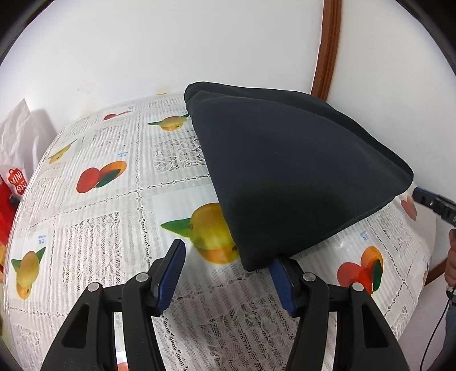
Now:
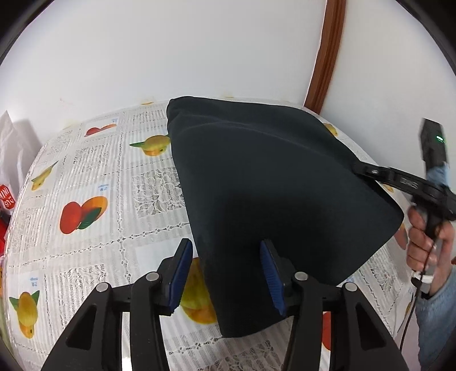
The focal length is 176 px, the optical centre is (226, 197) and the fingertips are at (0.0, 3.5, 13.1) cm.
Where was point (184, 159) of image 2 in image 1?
[203, 127]
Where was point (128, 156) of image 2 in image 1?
[146, 131]
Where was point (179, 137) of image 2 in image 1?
[199, 108]
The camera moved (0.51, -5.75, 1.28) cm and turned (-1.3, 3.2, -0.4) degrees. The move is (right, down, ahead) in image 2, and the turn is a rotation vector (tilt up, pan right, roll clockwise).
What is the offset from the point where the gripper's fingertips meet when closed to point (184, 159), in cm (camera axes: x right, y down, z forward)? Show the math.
In image 1: (203, 127)
Lens distortion: too large to triangulate
Estimated depth ≈ 17.9 cm
Right of the camera ≈ -4.4 cm
Down from the camera ≈ -4.0 cm
Offset = (right, down, depth) - fingertips = (-4.4, -4.0, 17.9) - (0.0, 3.5, 13.1) = (-4.4, -7.5, 4.8) cm
Is that point where the fingertips would close? no
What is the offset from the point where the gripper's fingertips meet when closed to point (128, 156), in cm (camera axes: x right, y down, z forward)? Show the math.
In image 1: (146, 131)
Lens distortion: too large to triangulate
Estimated depth ≈ 25.2 cm
Right of the camera ≈ -16.1 cm
Down from the camera ≈ -6.7 cm
Offset = (right, down, depth) - fingertips = (-16.1, -6.7, 25.2) - (0.0, 3.5, 13.1) = (-16.1, -10.2, 12.1) cm
Is that point where the fingertips would close? no
